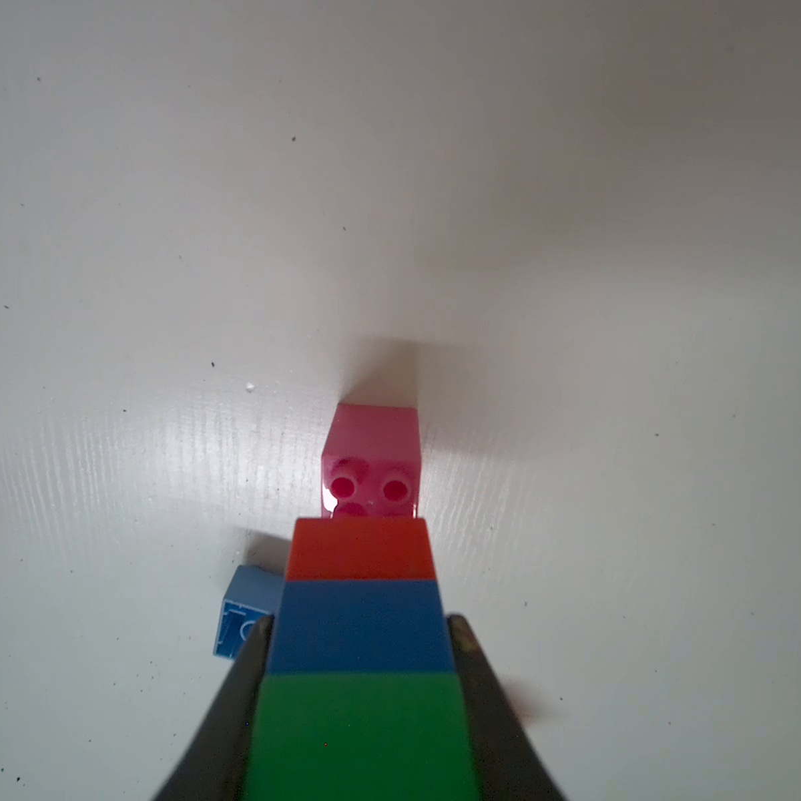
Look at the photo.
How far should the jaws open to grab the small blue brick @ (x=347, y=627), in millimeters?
About 16 millimeters.
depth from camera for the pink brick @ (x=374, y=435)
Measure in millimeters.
The depth is 150 millimeters.
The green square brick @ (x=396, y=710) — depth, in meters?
That's 0.070 meters.
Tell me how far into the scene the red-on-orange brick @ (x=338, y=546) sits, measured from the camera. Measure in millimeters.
98 millimeters, roughly.
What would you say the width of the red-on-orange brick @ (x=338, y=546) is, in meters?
I'd put it at 0.014 meters.
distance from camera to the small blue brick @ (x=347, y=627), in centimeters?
I'd estimate 8.2 centimeters.
